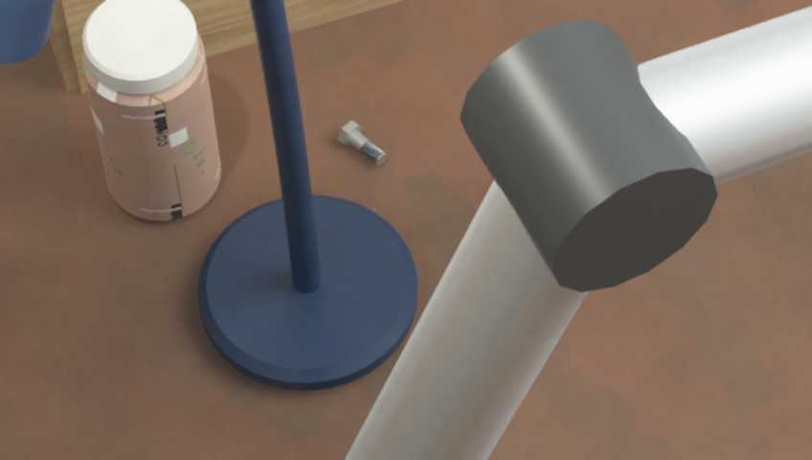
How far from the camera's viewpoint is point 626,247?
89.1 cm

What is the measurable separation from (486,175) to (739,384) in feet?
0.580

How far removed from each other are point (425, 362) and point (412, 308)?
0.305 meters

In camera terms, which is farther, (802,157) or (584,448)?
(802,157)

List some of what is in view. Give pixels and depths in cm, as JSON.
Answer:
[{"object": "bolt", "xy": [360, 142], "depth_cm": 133.0}]

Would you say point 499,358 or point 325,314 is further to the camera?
point 325,314

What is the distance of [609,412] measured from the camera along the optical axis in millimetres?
1251

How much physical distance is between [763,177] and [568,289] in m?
0.428

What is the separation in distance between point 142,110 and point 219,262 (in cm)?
9.8

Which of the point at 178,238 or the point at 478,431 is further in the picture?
the point at 178,238

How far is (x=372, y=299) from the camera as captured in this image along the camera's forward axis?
4.161 ft

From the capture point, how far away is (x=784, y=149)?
91.1cm

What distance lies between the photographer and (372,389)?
4.137 ft

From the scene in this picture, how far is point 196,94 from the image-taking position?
1.242 meters

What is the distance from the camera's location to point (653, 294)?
4.225ft

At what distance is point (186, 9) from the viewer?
123.3 centimetres

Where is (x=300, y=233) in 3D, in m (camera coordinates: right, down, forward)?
(-0.051, 0.002, 1.224)

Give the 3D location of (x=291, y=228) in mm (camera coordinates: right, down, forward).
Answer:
(-55, -1, 1222)
